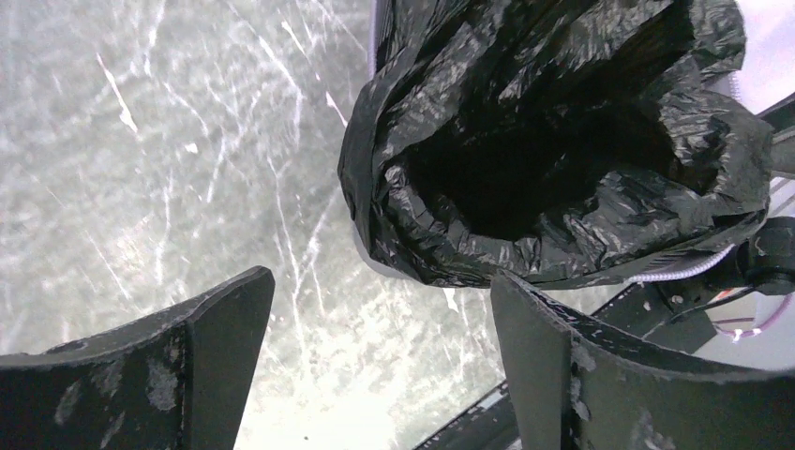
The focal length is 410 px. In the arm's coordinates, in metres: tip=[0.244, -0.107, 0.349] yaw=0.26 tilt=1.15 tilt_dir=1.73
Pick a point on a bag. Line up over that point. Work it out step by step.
Bag: pixel (550, 161)
Where the gripper would land: (329, 313)
Offset right in the image ≈ 0.214 m
Offset up in the image ≈ 0.154 m
Image right, in the arm's axes = (cos(yaw), sin(yaw)) = (cos(0.26), sin(0.26)) = (0.966, 0.257)
Image up, in the arm's axes = (-sin(yaw), cos(yaw)) = (-0.257, 0.966)
Move = offset right × image right + offset up × image up = 0.214 × (0.966, 0.257) + 0.154 × (-0.257, 0.966) = (0.167, 0.204) m
New position = tip + move = (0.244, -0.107) + (0.167, 0.204) = (0.411, 0.097) m
Length of the move = √(0.167² + 0.204²) = 0.264 m
Already lined up (within 0.02 m)? 0.264 ≥ 0.02, so no
